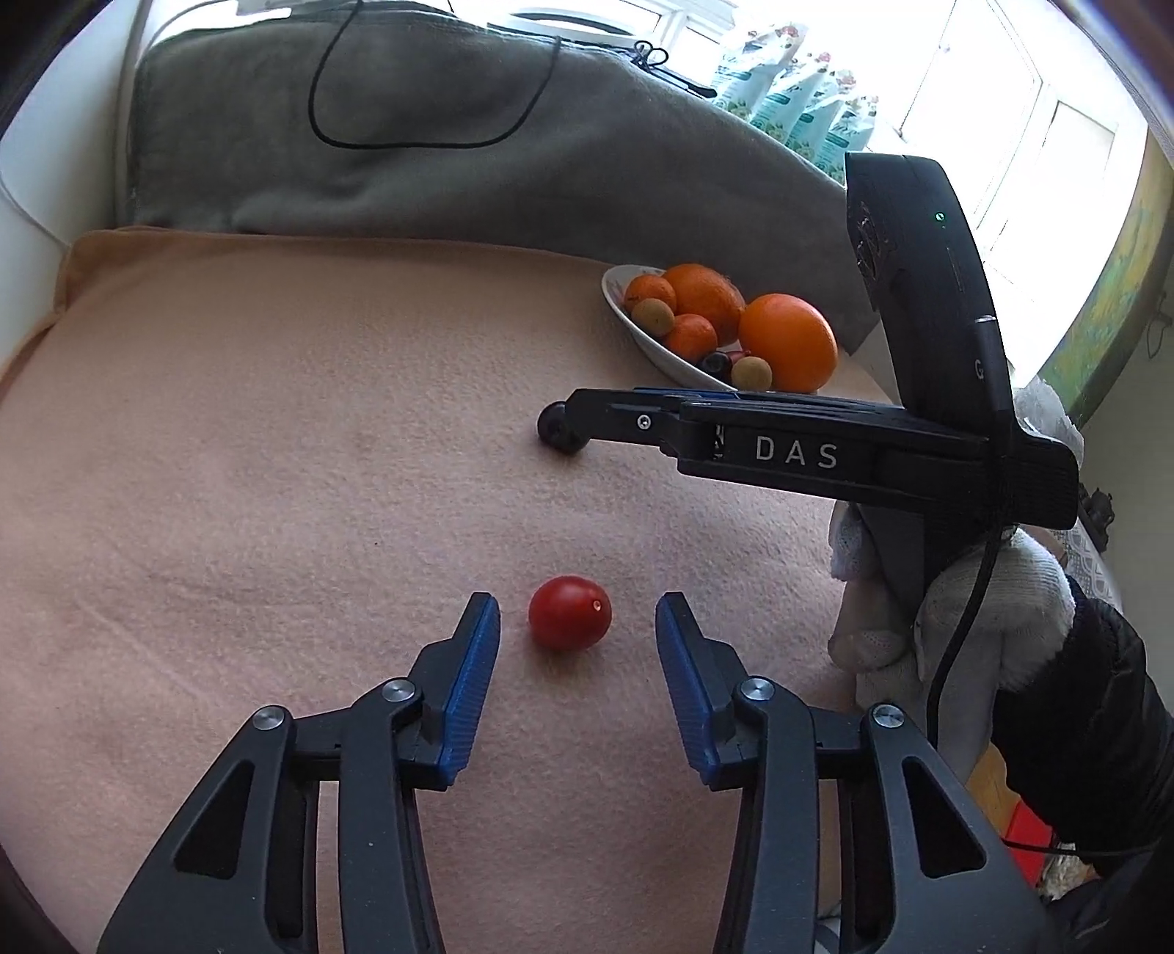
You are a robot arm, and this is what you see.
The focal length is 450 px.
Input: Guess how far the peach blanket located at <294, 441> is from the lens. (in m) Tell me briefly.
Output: 0.162 m from the camera.
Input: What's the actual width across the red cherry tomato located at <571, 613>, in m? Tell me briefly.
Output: Close to 0.026 m.
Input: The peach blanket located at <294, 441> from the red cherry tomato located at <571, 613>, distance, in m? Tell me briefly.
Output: About 0.134 m.
